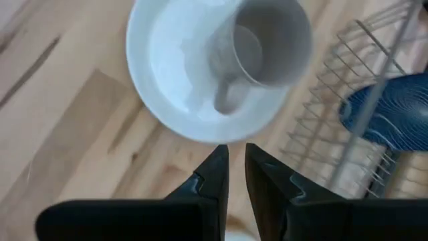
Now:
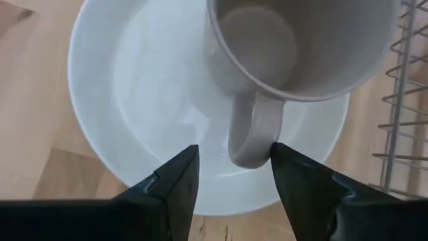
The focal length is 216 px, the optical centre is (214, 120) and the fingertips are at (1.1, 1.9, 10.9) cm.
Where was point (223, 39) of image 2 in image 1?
[233, 40]
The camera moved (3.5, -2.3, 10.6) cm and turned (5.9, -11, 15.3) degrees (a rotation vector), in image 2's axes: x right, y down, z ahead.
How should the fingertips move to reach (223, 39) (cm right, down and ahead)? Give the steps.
Same point in image 1: (233, 40)
Lens distortion: small
Without the rotation = (233, 40) rotated by (-5.9, 11, -15.3) degrees = (255, 55)
Disparity in x = 255 - 223 = 32 px
Pixels from centre = 255 - 214 = 41 px
Depth = (focal length · move right - pixels from centre · move ahead) / disparity = (216 · 3.5 - 41 · 10.6) / 32 = (756 - 434.6) / 32 = 321.4 / 32 = 10.0 cm
Right of the camera = (x - centre x) · depth / focal length = (223 - 214) · 10.0 / 216 = 0.4 cm
Down from the camera = (y - centre y) · depth / focal length = (39 - 120) · 10.0 / 216 = -3.8 cm
From the fingertips = (right, down, depth) - fingertips = (0.4, -3.8, 10.0) - (1.1, 1.9, 10.9) = (-0.7, -5.7, -0.9) cm
Would closing now pinch that exact spot? no
